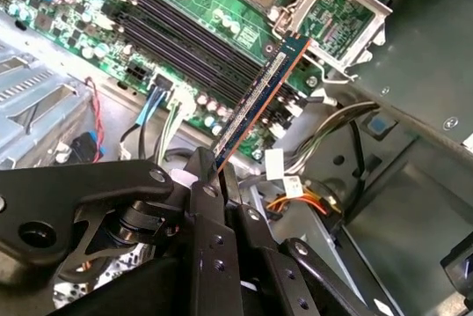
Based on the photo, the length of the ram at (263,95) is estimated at 0.057 metres.
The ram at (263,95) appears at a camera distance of 0.135 metres.
